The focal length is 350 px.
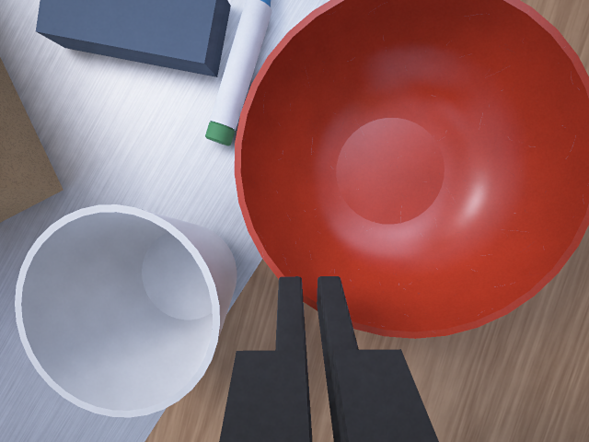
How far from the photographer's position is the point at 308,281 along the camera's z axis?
17.0 centimetres

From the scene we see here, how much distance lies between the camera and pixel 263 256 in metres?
0.157

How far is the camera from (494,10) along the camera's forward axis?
146mm

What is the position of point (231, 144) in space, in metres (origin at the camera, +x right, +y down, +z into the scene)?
(-0.038, -0.046, 0.211)

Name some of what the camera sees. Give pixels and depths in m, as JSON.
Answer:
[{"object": "cup", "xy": [123, 308], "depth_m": 0.199}, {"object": "marker", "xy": [238, 71], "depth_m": 0.192}, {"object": "bowl", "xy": [418, 159], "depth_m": 0.196}, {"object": "block", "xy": [141, 30], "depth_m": 0.189}]

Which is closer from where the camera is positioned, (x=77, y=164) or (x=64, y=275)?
(x=64, y=275)

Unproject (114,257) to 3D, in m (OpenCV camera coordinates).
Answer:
(-0.098, 0.020, 0.192)

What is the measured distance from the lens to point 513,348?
0.203 metres

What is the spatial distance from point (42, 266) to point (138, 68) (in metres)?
0.129

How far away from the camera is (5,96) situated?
0.690 feet

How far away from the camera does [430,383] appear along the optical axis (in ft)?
0.686

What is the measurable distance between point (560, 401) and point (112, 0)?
337 mm

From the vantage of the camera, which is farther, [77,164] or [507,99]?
[77,164]

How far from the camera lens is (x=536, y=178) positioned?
0.550 ft

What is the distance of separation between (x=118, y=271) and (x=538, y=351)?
24.5 cm

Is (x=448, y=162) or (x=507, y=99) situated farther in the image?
(x=448, y=162)

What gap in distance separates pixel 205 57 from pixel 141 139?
6.6 cm

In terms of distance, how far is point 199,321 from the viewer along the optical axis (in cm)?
21.1
